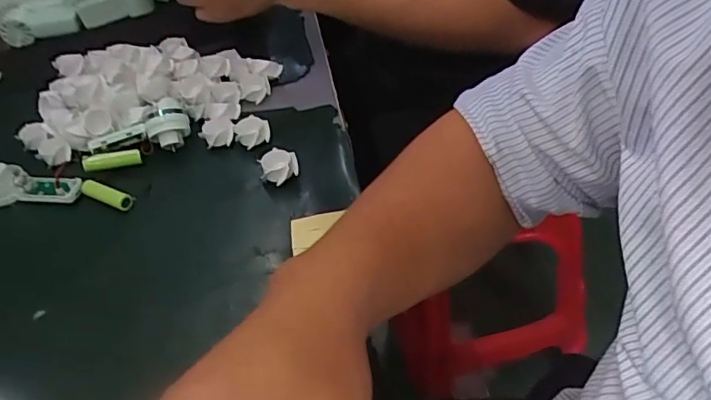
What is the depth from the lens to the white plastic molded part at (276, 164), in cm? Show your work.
Edges: (258, 161), (298, 161)
Physical span parallel to the image plane ≈ 3.4 cm
Span in pixels = 298 - 258 = 40 px
Focal length ≈ 570 px
Distance = focal length · physical span / span in pixels = 570 · 3.4 / 40 = 48.5 cm
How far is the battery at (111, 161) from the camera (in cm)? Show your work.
Edges: (82, 164), (141, 156)
Physical span parallel to the image plane ≈ 5.4 cm
Span in pixels = √((141 - 82)² + (164 - 156)²) = 60 px
Distance = focal length · physical span / span in pixels = 570 · 5.4 / 60 = 51.3 cm
